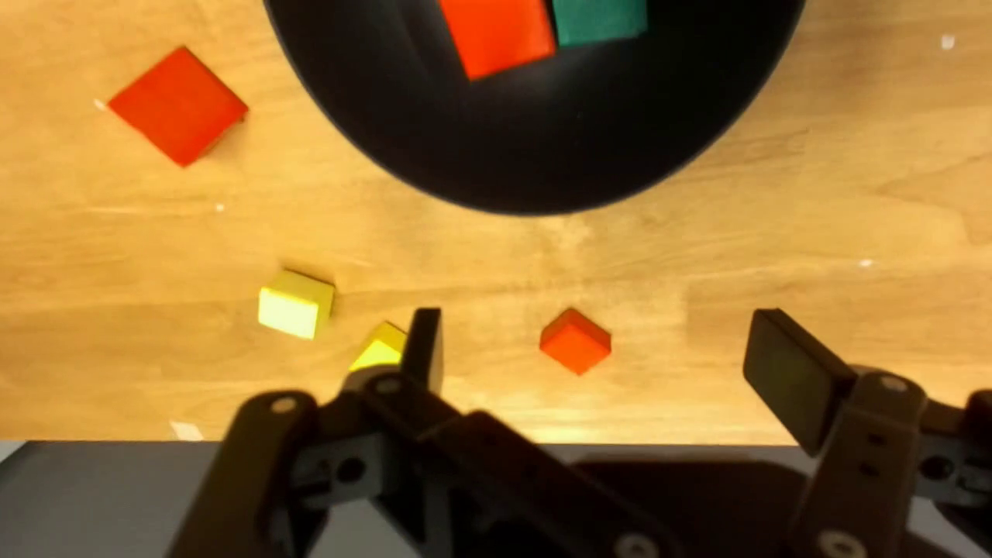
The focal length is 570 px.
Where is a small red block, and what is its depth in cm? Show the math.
Position in the image: (576, 342)
Endpoints: (549, 323), (601, 361)
Size in pixels = √((601 - 549)² + (361 - 323)²) = 64 px
Actual size ≈ 3.8 cm
Depth = focal length · actual size / size in pixels = 570 · 3.8 / 64 = 33.8 cm
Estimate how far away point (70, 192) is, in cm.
33.7
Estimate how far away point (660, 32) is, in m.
0.23
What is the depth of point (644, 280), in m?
0.31
